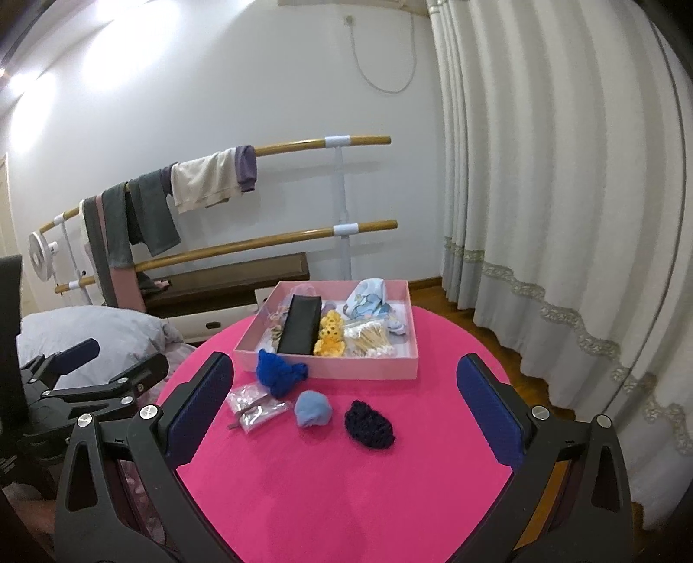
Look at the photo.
Say whether the plastic bag at column 256, row 409 sits closer to the lens than the cotton swabs at column 368, row 340 does.
Yes
distance from camera to the surface at column 473, row 241, in inches? Digits only.
55.4
Please report the distance between the lens and the flat case at column 300, row 325. Measure in inches. Digits only.
17.8
Depth ordering question: the knitted flowers at column 330, row 334 in front of the surface at column 347, row 256 relative to the camera?
Yes
How far away from the viewer does the box at column 329, row 368 sit, in inches? Digits only.
15.1
camera to the table at column 347, row 498 distance pls
Measure in inches. Digits only.
8.8
Which is the closer of the two, the knitted toy at column 280, row 373 or the felt ball at column 313, row 408?
felt ball
Which of these is closer to the viewer: the surface at column 512, row 328 or the surface at column 464, row 294?
surface at column 512, row 328
